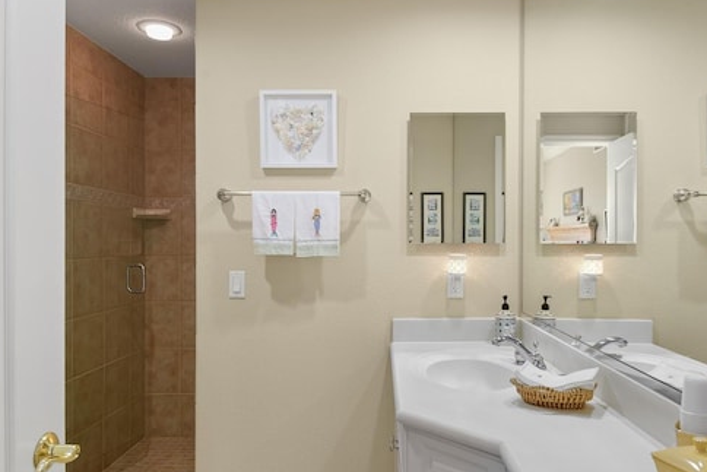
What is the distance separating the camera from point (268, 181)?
2.17m

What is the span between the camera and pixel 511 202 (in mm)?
2140

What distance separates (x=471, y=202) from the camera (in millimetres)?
2113

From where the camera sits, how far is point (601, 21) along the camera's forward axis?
153cm

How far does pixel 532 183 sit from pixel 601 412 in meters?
1.04

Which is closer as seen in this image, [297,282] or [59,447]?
[59,447]

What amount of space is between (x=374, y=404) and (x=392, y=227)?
77 centimetres

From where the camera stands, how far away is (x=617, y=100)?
58.6 inches

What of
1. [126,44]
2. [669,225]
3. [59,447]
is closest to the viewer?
[59,447]

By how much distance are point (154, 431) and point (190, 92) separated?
2180 mm

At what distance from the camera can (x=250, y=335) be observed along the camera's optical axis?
2170 mm

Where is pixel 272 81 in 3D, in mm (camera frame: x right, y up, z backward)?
(-345, 661, -2181)

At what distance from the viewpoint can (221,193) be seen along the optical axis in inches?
84.2

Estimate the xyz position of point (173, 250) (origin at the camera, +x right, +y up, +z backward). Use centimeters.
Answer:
(-115, -10, -324)

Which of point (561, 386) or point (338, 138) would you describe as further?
point (338, 138)

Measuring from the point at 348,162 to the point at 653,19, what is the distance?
1216 millimetres

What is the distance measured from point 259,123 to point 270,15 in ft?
1.54

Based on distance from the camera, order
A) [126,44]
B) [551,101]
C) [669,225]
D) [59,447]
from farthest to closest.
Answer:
[126,44]
[551,101]
[669,225]
[59,447]

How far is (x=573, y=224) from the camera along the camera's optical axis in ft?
5.87

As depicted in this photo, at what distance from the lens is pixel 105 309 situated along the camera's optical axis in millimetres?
2828

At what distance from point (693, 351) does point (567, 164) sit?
0.89 m

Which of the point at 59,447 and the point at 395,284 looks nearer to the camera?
the point at 59,447

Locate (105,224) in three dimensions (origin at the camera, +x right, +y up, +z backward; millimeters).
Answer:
(-1368, 62, -2831)
